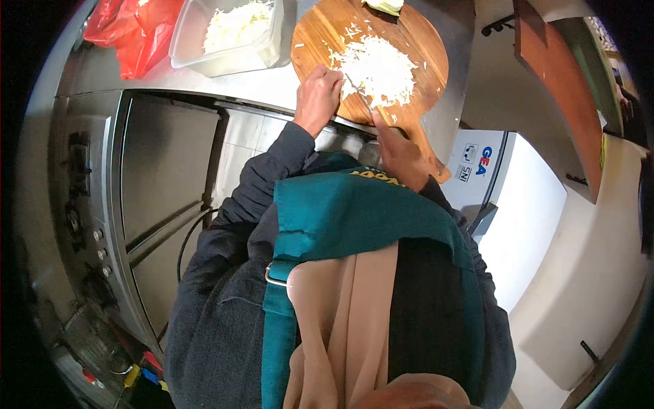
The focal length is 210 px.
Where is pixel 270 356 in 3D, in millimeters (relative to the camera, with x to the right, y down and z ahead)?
(-44, 103, 110)

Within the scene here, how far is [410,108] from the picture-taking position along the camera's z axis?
0.35m

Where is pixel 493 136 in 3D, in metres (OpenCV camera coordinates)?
(0.494, -0.211, 0.488)

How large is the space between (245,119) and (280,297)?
124.5 cm

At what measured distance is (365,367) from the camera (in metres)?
0.10

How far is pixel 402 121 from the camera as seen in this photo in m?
0.36

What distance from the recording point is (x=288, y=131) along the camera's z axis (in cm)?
30.3

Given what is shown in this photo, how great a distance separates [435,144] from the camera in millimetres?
395

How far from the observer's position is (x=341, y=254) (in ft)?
0.56

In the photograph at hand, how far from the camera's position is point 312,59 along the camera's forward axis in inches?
12.27

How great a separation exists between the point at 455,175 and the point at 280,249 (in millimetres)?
697

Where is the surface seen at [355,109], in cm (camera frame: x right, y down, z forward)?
(3.8, -16.9, 34.5)

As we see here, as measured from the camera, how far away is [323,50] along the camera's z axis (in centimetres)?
30.7

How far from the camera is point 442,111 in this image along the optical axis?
374 mm

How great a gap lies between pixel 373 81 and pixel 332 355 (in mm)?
394
